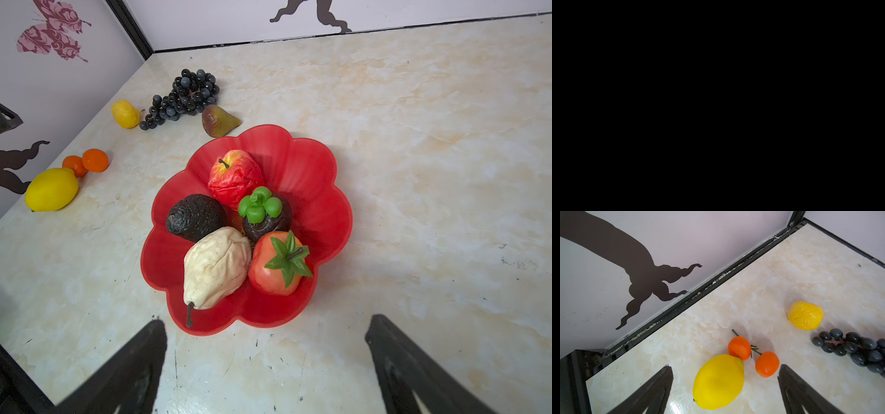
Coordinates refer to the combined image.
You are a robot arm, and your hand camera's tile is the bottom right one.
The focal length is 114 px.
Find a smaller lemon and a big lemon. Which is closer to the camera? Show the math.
Smaller lemon: at (805, 315), depth ~ 20.7 cm
Big lemon: at (718, 382), depth ~ 16.6 cm
Compare the depths: 16.6 < 20.7
Closer to the camera: big lemon
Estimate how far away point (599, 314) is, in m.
0.220
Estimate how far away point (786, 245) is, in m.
0.336
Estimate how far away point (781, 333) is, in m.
0.240
